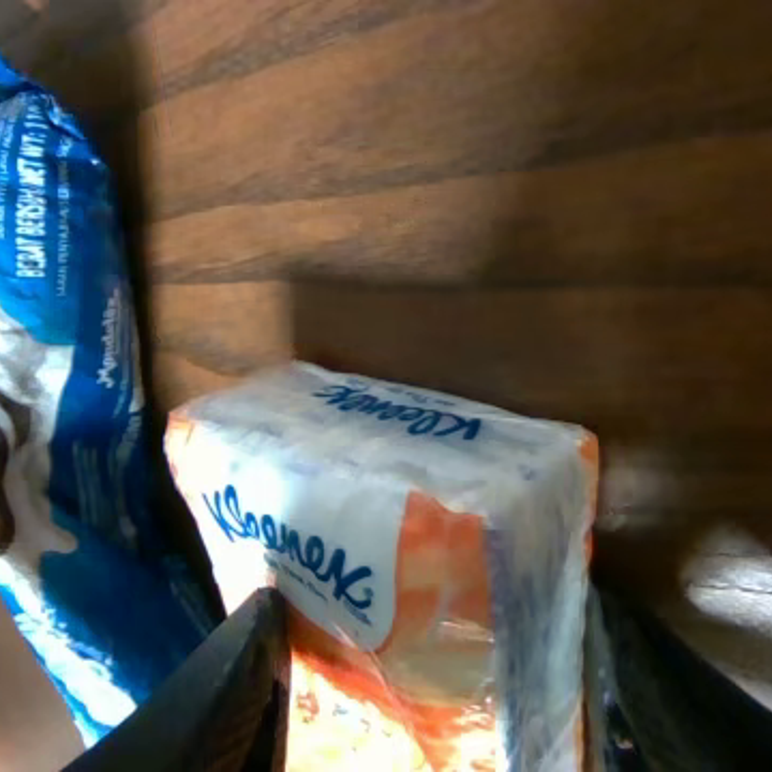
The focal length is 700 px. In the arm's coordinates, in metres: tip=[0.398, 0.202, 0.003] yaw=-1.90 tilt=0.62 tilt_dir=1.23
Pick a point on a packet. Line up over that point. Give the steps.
Packet: at (20, 290)
Going straight down, the gripper lands at: (419, 638)
Gap right in the image ≈ -0.065 m
Gap up in the image ≈ 0.040 m
Image right, in the arm's axes = (cos(yaw), sin(yaw)) = (cos(-1.90), sin(-1.90)) = (-0.323, -0.946)
Image up, in the arm's axes = (-sin(yaw), cos(yaw)) = (0.946, -0.323)
Move = gap right × image right + gap up × image up = -0.065 × (-0.323, -0.946) + 0.040 × (0.946, -0.323) = (0.059, 0.049) m
Target = tip + move = (0.398, 0.202) + (0.059, 0.049) = (0.457, 0.251) m
Distance to move = √(0.059² + 0.049²) = 0.077 m
Lined up already (within 0.02 m)? 0.077 ≥ 0.02, so no
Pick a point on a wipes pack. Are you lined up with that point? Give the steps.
Wipes pack: at (391, 500)
Going straight down, the gripper lands at: (419, 638)
Gap right in the image ≈ 0.004 m
Gap up in the image ≈ 0.029 m
Image right, in the arm's axes = (cos(yaw), sin(yaw)) = (cos(-1.90), sin(-1.90)) = (-0.323, -0.946)
Image up, in the arm's axes = (-sin(yaw), cos(yaw)) = (0.946, -0.323)
Move = gap right × image right + gap up × image up = 0.004 × (-0.323, -0.946) + 0.029 × (0.946, -0.323) = (0.026, -0.013) m
Target = tip + move = (0.398, 0.202) + (0.026, -0.013) = (0.424, 0.189) m
Distance to move = √(0.026² + (-0.013)²) = 0.029 m
Lined up (within 0.02 m)? 0.029 ≥ 0.02, so no
